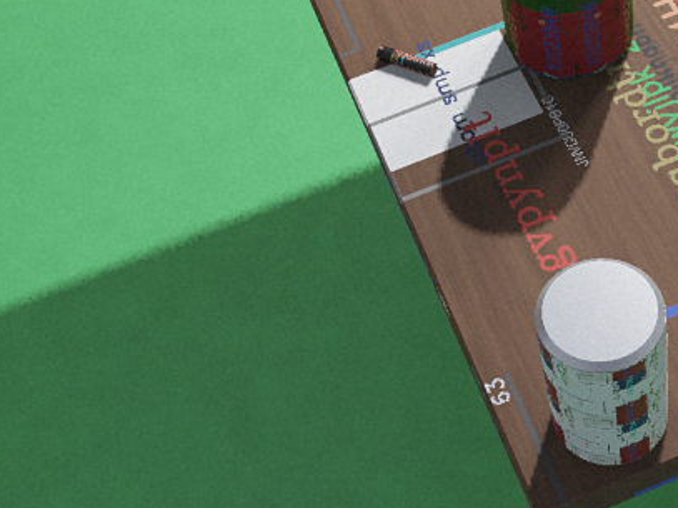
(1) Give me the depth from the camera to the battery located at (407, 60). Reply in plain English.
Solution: Maybe 0.945m.
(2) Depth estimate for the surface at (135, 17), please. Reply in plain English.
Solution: Roughly 2.266m from the viewpoint.
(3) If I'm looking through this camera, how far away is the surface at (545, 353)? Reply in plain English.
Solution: That's 0.692m.
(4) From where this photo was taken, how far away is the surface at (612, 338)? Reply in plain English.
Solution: Roughly 0.675m from the viewpoint.
